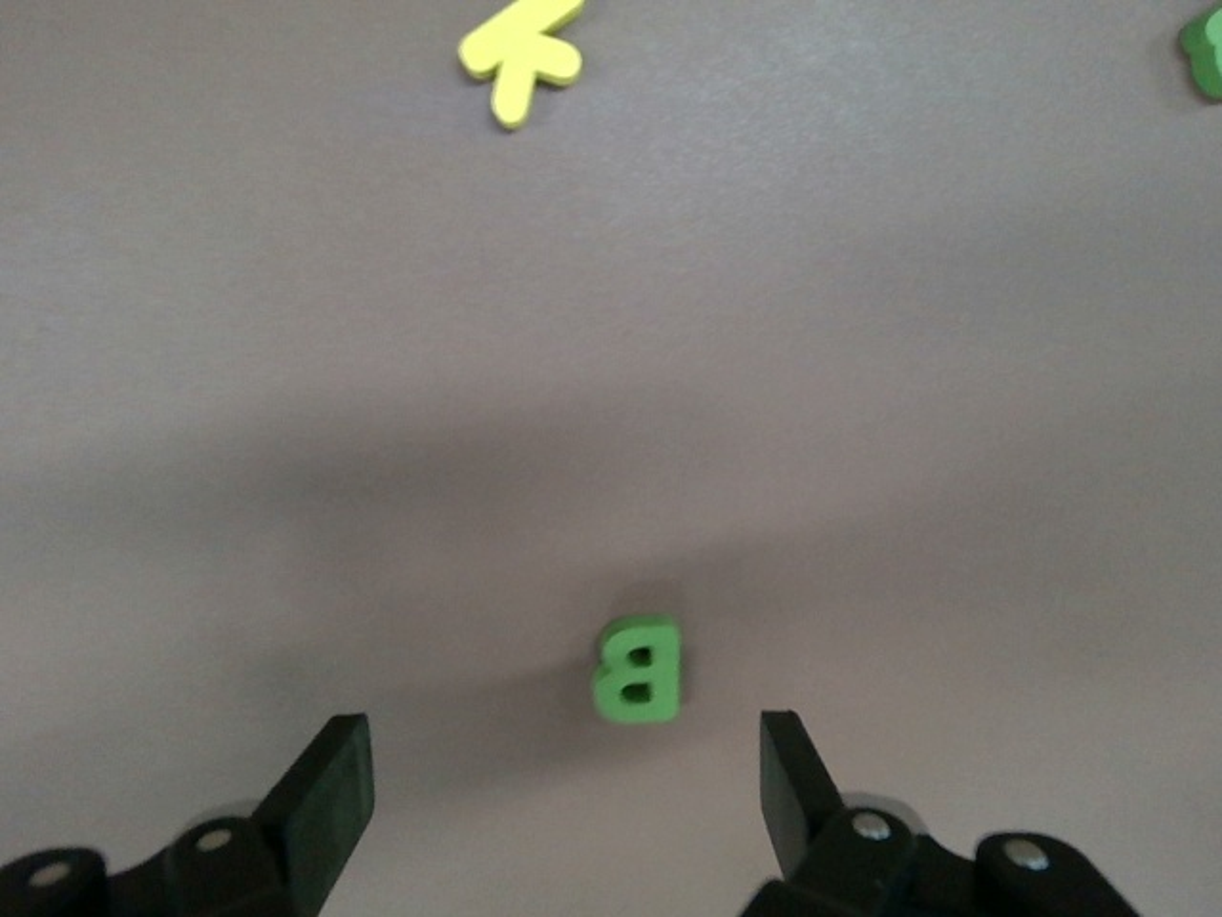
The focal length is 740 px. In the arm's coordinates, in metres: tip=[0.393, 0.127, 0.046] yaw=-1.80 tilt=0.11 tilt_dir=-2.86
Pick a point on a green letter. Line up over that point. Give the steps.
Green letter: pixel (638, 673)
Spot straight below the gripper: (565, 624)
Offset right in the picture ≈ 0.021 m
Offset up in the picture ≈ -0.014 m
Picture right, in the arm's axes = (cos(yaw), sin(yaw)) = (cos(-1.80), sin(-1.80)) = (-0.227, -0.974)
Picture up, in the arm's axes = (-sin(yaw), cos(yaw)) = (0.974, -0.227)
Move = offset right × picture right + offset up × picture up = 0.021 × (-0.227, -0.974) + (-0.014) × (0.974, -0.227) = (-0.018, -0.017) m
Target = tip + move = (0.393, 0.127) + (-0.018, -0.017) = (0.375, 0.110) m
Distance to move = √((-0.018)² + (-0.017)²) = 0.025 m
Lined up before the move (within 0.02 m)? 0.025 ≥ 0.02, so no
